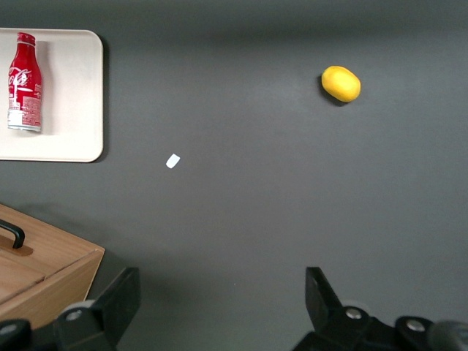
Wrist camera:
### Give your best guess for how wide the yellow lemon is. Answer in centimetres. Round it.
5

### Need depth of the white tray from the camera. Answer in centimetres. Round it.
58

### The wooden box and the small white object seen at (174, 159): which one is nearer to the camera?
wooden box

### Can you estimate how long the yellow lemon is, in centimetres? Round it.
8

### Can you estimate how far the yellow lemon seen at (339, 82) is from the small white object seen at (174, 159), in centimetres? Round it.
36

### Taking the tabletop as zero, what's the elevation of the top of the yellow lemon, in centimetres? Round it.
5

